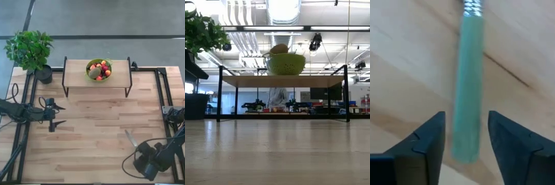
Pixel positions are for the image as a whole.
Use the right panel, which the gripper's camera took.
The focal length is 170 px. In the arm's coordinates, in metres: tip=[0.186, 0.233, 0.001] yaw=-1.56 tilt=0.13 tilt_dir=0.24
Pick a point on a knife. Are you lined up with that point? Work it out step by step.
Knife: pixel (467, 88)
Spot straight below the gripper: (470, 116)
Gap right in the image: about -0.003 m
Gap up in the image: about 0.020 m
Image right, in the arm's axes = (cos(yaw), sin(yaw)) = (cos(-1.56), sin(-1.56)) = (0.011, -1.000)
Image up, in the arm's axes = (-sin(yaw), cos(yaw)) = (1.000, 0.011)
Move = gap right * image right + gap up * image up = -0.003 * (0.011, -1.000) + 0.020 * (1.000, 0.011) = (0.020, 0.003) m
Goal = tip + move = (0.186, 0.233) + (0.020, 0.003) = (0.206, 0.236) m
Length of the move = sqrt(0.020^2 + 0.003^2) = 0.02022 m
Lined up (within 0.02 m)? 0.02022 >= 0.02, so no
